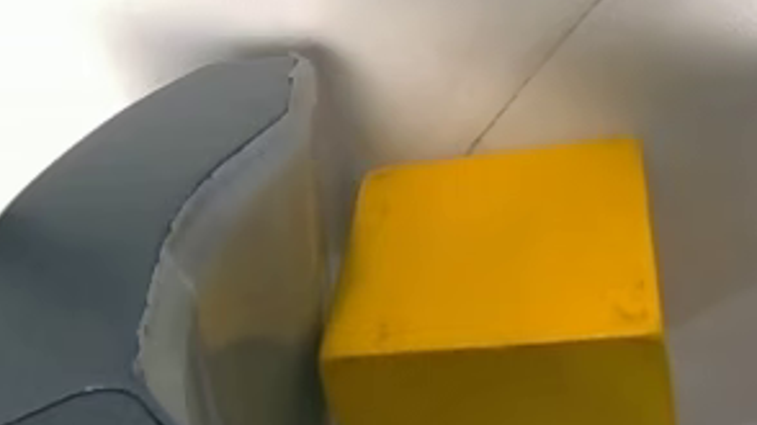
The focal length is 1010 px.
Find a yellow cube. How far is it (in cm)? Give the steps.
Pixel: (495, 333)
Endpoints: (323, 340), (658, 300)
Apparent size = sqrt((658 - 323)**2 + (340 - 300)**2) = 337 px
Physical size ~ 3.8 cm
Depth = focal length * physical size / apparent size = 1010 * 3.8 / 337 = 11.4 cm
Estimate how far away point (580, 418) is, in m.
0.114
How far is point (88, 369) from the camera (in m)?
0.077
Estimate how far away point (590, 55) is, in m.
0.134
